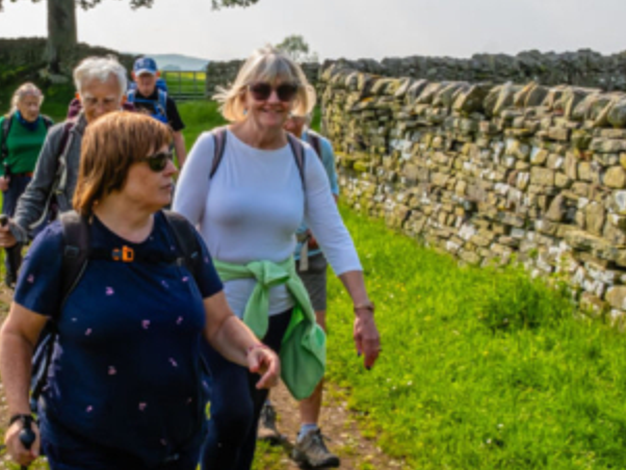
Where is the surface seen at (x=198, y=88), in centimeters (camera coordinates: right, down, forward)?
(-522, -666, 4044)

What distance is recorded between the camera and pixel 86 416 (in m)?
2.86

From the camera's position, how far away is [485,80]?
19500 mm

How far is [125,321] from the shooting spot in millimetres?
2853

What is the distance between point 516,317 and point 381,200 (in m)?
4.80

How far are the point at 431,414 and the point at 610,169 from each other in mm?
2960

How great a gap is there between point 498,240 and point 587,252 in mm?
1528

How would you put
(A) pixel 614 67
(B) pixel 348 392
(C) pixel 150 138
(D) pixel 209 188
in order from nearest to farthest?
1. (C) pixel 150 138
2. (D) pixel 209 188
3. (B) pixel 348 392
4. (A) pixel 614 67

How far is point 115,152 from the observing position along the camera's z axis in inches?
116

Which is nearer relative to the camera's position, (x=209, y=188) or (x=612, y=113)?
(x=209, y=188)

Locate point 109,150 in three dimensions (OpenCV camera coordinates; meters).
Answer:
(-0.68, -0.28, 2.94)

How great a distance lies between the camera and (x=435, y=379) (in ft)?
22.4

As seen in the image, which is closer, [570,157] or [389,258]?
[570,157]

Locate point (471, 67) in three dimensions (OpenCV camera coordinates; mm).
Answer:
(3255, -3503, 19481)

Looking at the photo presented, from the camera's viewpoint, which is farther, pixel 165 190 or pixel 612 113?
pixel 612 113

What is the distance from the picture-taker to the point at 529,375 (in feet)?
22.1

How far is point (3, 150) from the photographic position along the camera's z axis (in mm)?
8744

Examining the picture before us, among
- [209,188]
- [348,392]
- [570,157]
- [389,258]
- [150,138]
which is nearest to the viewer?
[150,138]

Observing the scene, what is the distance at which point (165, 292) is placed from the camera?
299 cm

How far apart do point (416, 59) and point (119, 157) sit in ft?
56.1

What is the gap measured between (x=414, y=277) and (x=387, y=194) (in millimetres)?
3063

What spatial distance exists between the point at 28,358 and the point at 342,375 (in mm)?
4620

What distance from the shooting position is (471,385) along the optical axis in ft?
21.7
